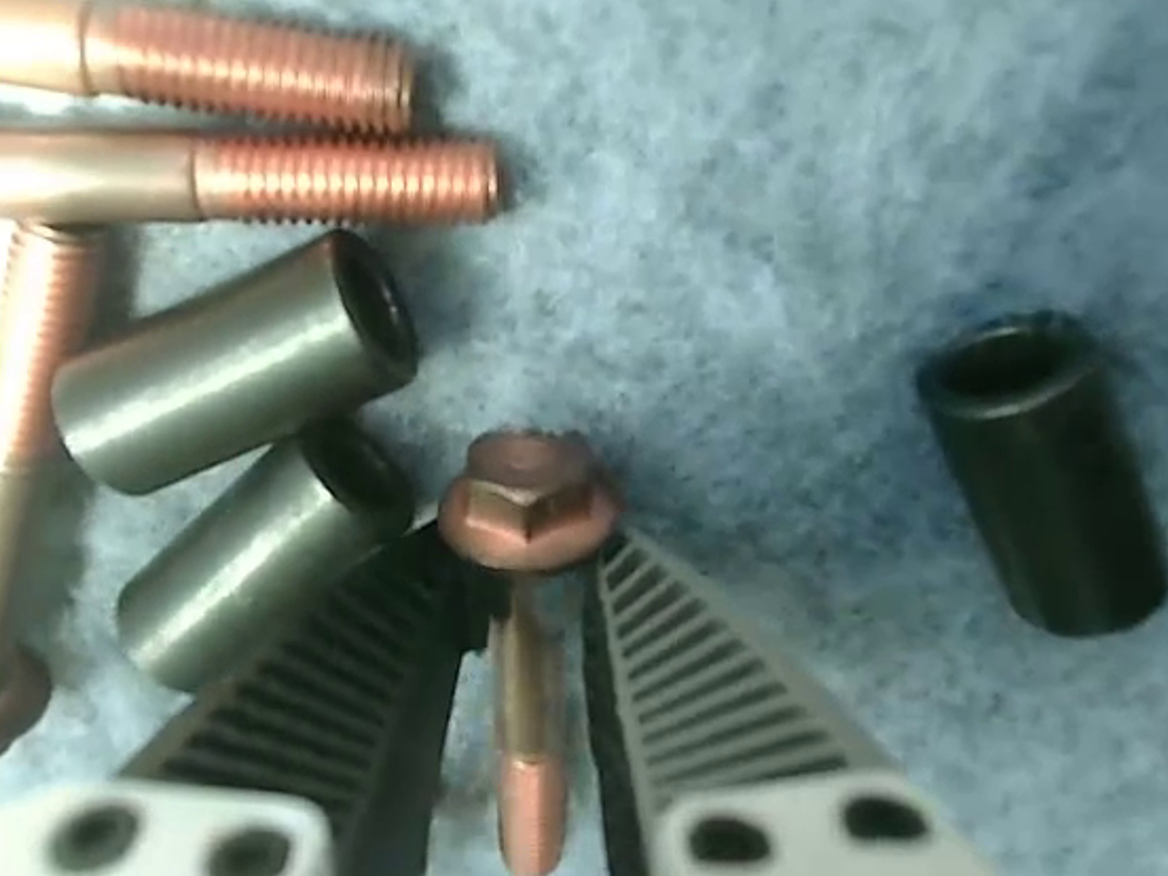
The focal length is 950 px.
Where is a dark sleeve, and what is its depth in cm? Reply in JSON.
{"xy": [1042, 468], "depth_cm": 10.1}
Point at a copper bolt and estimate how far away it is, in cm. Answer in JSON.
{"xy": [530, 506], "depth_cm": 10.5}
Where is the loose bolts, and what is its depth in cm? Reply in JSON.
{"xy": [246, 176], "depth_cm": 9.9}
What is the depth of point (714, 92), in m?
0.096
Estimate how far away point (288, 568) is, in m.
0.113
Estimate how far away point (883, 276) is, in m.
0.104
